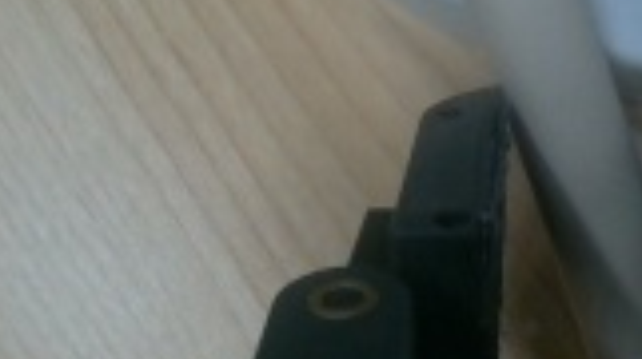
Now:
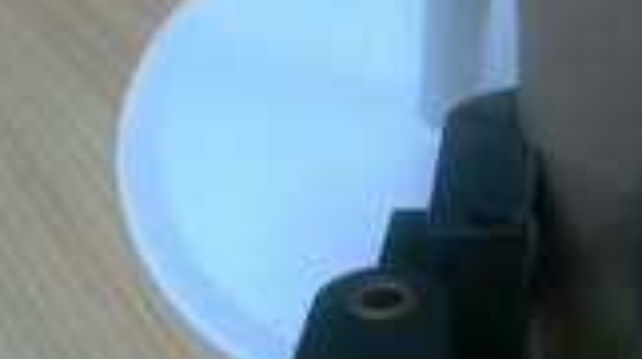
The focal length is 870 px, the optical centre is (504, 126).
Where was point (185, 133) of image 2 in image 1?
out of view
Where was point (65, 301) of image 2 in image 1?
out of view
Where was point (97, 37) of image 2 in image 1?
out of view
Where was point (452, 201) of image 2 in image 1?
on the gripper
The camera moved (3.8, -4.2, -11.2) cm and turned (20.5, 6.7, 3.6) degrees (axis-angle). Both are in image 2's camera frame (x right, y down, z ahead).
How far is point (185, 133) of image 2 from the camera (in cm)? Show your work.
Same point in image 1: out of view, so can't triangulate
Estimated depth ≈ 27.5 cm
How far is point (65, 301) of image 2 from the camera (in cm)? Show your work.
Same point in image 1: out of view, so can't triangulate
Estimated depth ≈ 24.7 cm
